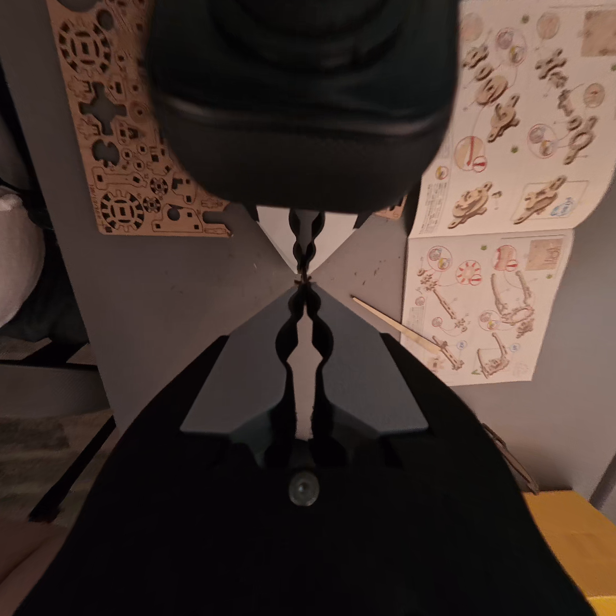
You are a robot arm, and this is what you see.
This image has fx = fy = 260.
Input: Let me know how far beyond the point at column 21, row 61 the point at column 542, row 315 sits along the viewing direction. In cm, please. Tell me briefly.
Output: 7.8 centimeters more distance.
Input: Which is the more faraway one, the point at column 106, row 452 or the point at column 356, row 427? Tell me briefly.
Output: The point at column 106, row 452 is the farther one.
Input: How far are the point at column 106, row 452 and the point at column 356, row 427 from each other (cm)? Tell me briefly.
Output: Estimated: 160.4 centimeters.
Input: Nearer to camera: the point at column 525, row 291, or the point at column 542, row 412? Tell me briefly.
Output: It's the point at column 525, row 291.
